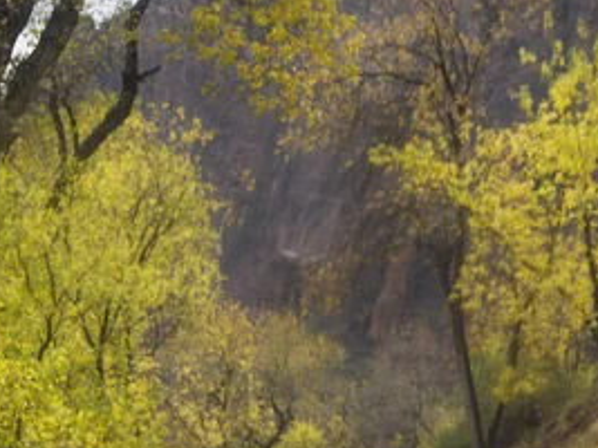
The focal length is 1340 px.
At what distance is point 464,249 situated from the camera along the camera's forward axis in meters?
34.2

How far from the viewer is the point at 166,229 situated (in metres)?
26.9

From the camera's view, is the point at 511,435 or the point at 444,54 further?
the point at 511,435

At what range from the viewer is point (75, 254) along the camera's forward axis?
2040 centimetres

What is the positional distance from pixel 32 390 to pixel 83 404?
339 cm

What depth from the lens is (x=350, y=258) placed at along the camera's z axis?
123ft

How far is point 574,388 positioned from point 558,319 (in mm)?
7515

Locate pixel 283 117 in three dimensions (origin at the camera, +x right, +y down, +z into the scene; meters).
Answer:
(-0.19, -1.28, 16.08)

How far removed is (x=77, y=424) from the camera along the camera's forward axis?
55.1 ft

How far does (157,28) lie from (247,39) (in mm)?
2073

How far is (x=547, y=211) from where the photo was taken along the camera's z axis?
28.3 meters

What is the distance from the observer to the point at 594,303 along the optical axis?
1104 inches

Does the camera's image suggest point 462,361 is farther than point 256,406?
No

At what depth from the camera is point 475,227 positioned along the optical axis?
29.3 metres

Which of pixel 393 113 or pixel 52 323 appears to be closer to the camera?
pixel 52 323

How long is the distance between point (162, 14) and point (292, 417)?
57.9 metres

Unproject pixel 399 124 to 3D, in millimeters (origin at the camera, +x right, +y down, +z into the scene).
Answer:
(2476, -2452, 32983)

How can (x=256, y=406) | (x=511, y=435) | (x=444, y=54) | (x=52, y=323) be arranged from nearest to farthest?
(x=52, y=323) → (x=444, y=54) → (x=511, y=435) → (x=256, y=406)

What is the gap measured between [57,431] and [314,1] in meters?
5.96

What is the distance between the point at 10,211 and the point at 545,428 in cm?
2327

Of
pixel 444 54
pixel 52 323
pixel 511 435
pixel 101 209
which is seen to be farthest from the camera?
pixel 511 435

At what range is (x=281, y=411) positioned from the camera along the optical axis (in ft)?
238

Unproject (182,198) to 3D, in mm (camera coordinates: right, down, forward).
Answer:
(-2362, -524, 27187)
